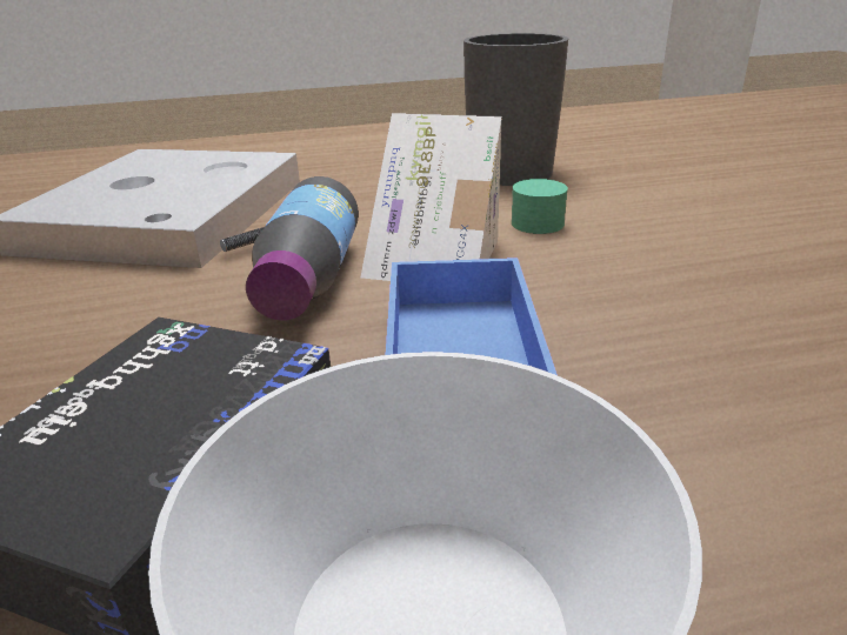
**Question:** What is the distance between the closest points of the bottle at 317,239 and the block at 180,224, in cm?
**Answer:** 4 centimetres

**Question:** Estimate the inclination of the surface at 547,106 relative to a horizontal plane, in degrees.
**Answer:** 87 degrees

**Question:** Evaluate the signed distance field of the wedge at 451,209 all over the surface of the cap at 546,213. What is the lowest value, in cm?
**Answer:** 2 centimetres

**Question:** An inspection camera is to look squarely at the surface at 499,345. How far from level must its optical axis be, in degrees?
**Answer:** 90 degrees

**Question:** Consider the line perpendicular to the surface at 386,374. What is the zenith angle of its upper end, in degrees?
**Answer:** 79 degrees

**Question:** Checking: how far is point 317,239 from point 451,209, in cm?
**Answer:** 8 centimetres

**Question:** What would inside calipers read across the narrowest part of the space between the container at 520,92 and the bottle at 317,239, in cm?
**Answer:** 14 centimetres

